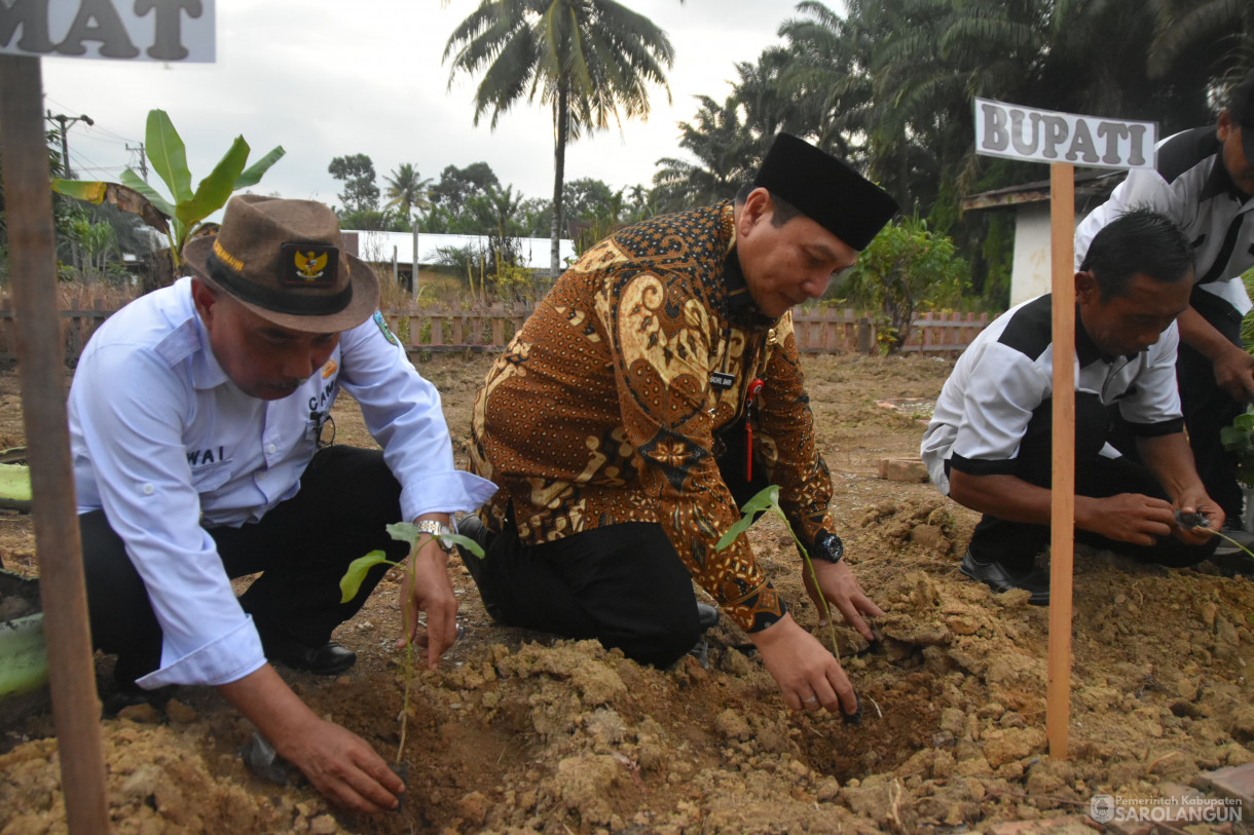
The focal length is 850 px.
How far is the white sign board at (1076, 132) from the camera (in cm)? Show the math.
Edge pixels: (975, 126), (1154, 151)
Real size ≈ 35.2 cm
Apparent size = √((1154 - 975)² + (151 - 126)²) = 181 px
Depth = focal length × real size / apparent size = 850 × 35.2 / 181 = 165.3 cm
